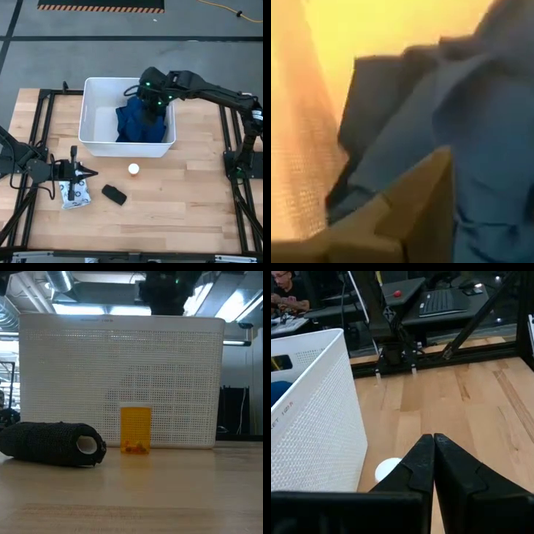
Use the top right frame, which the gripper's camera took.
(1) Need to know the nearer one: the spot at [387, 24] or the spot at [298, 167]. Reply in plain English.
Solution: Of the spot at [387, 24] and the spot at [298, 167], the lower depth value goes to the spot at [298, 167].
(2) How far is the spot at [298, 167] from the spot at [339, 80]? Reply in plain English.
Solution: The direct distance between the spot at [298, 167] and the spot at [339, 80] works out to 5 inches.
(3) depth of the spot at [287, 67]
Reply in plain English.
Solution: The z-distance from the camera to the spot at [287, 67] is 12 inches.
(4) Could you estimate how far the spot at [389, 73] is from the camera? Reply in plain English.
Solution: Along the camera's viewing axis, the spot at [389, 73] is 11 inches out.
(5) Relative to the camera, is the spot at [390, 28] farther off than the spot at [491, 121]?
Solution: Yes
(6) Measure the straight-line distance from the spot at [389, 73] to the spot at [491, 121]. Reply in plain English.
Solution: The spot at [389, 73] and the spot at [491, 121] sit about 4 inches from each other.
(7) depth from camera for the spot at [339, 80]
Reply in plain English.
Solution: From the lens, the spot at [339, 80] is about 14 inches away.
